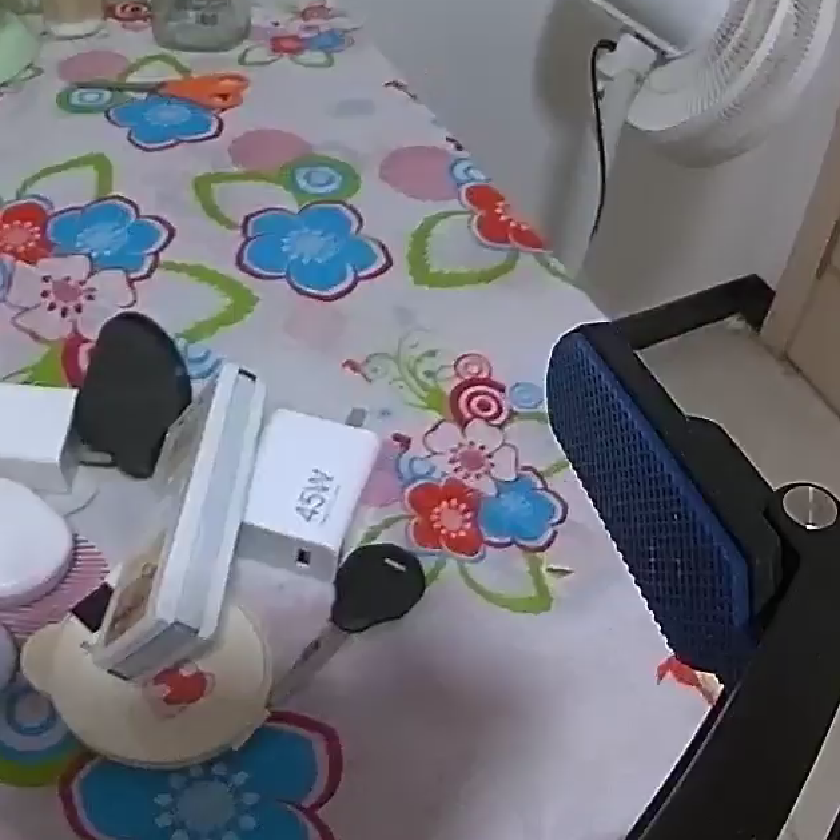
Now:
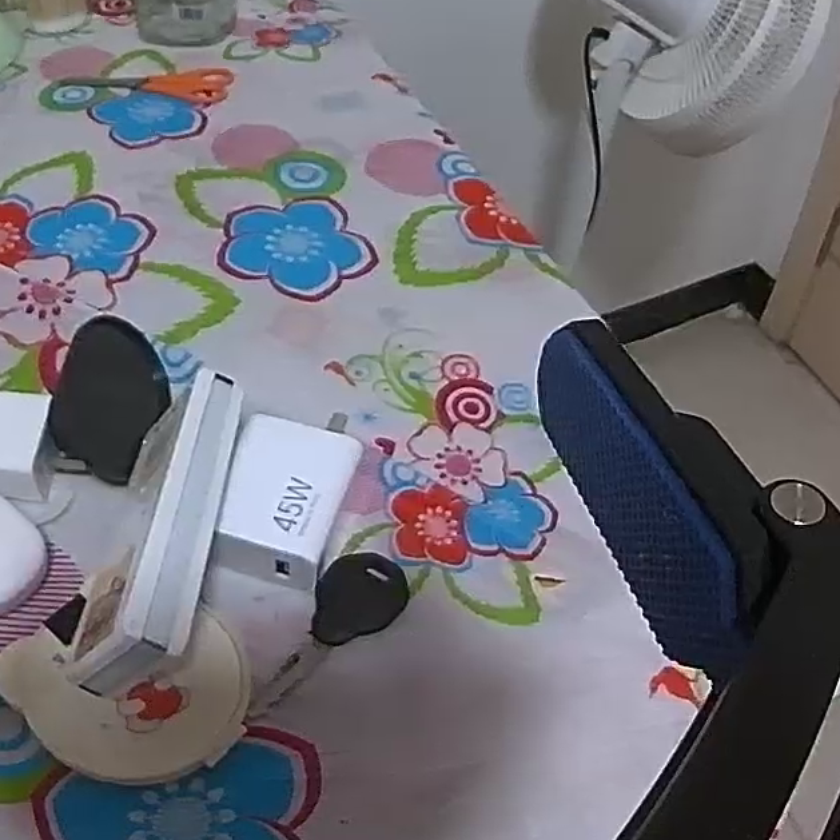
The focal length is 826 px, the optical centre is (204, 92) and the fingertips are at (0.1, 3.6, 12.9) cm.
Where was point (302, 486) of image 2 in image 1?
[323, 478]
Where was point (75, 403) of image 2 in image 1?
[99, 398]
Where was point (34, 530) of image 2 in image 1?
[60, 521]
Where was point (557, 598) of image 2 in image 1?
[567, 588]
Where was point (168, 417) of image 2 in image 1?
[192, 411]
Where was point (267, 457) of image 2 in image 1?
[289, 450]
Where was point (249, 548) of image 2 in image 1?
[272, 537]
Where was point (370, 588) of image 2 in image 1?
[388, 577]
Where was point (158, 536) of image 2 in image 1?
[187, 524]
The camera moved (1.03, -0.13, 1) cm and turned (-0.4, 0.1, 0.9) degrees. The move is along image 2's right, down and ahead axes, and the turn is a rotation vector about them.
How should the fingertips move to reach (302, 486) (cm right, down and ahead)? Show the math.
Same point in image 1: (323, 478)
Lens distortion: too large to triangulate
Depth by eye ≈ 26.6 cm
Right of the camera ≈ 3.4 cm
Down from the camera ≈ 13.9 cm
Offset = (right, down, depth) - fingertips = (3.4, 13.9, 26.6) - (0.1, 3.6, 12.9) = (3.3, 10.3, 13.7) cm
Between the fingers? no
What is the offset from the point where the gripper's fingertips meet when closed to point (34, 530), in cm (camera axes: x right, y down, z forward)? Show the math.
Same point in image 1: (60, 521)
Lens distortion: too large to triangulate
Depth by eye ≈ 26.3 cm
Right of the camera ≈ -6.2 cm
Down from the camera ≈ 15.8 cm
Offset = (right, down, depth) - fingertips = (-6.2, 15.8, 26.3) - (0.1, 3.6, 12.9) = (-6.3, 12.2, 13.4) cm
Between the fingers? no
